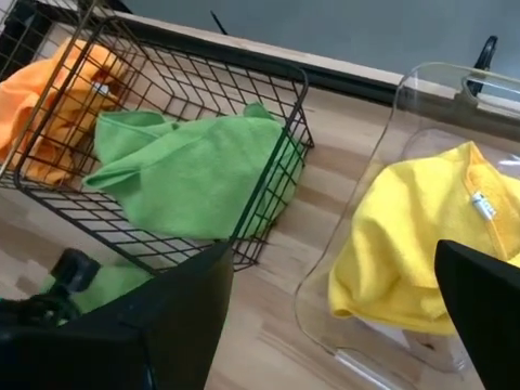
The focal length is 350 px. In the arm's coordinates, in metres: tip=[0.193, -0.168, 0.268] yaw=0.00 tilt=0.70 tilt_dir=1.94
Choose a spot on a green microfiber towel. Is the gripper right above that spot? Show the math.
Green microfiber towel: at (180, 171)
Spot straight below the gripper: (385, 283)
Offset right in the picture ≈ -0.223 m
Offset up in the picture ≈ 0.127 m
Picture right, in the arm's axes = (cos(yaw), sin(yaw)) = (cos(0.00), sin(0.00)) = (1.000, 0.000)
Picture up, in the arm's axes = (-sin(yaw), cos(yaw)) = (0.000, 1.000)
Move = offset right × picture right + offset up × picture up = -0.223 × (1.000, 0.000) + 0.127 × (0.000, 1.000) = (-0.223, 0.127) m
Target = tip + move = (0.193, -0.168) + (-0.223, 0.127) = (-0.030, -0.041) m
Length of the move = √((-0.223)² + 0.127²) = 0.257 m
Lined up (within 0.02 m)? 0.257 ≥ 0.02, so no
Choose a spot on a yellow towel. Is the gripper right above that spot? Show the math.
Yellow towel: at (432, 195)
Spot straight below the gripper: (385, 283)
Offset right in the picture ≈ 0.043 m
Offset up in the picture ≈ 0.069 m
Picture right, in the arm's axes = (cos(yaw), sin(yaw)) = (cos(0.00), sin(0.00)) = (1.000, 0.000)
Picture up, in the arm's axes = (-sin(yaw), cos(yaw)) = (0.000, 1.000)
Move = offset right × picture right + offset up × picture up = 0.043 × (1.000, 0.000) + 0.069 × (0.000, 1.000) = (0.043, 0.069) m
Target = tip + move = (0.193, -0.168) + (0.043, 0.069) = (0.236, -0.099) m
Length of the move = √(0.043² + 0.069²) = 0.081 m
Lined up (within 0.02 m)? 0.081 ≥ 0.02, so no
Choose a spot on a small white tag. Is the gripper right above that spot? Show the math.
Small white tag: at (480, 204)
Spot straight below the gripper: (385, 283)
Offset right in the picture ≈ 0.074 m
Offset up in the picture ≈ 0.054 m
Picture right, in the arm's axes = (cos(yaw), sin(yaw)) = (cos(0.00), sin(0.00)) = (1.000, 0.000)
Picture up, in the arm's axes = (-sin(yaw), cos(yaw)) = (0.000, 1.000)
Move = offset right × picture right + offset up × picture up = 0.074 × (1.000, 0.000) + 0.054 × (0.000, 1.000) = (0.074, 0.054) m
Target = tip + move = (0.193, -0.168) + (0.074, 0.054) = (0.267, -0.114) m
Length of the move = √(0.074² + 0.054²) = 0.092 m
Lined up (within 0.02 m)? 0.092 ≥ 0.02, so no
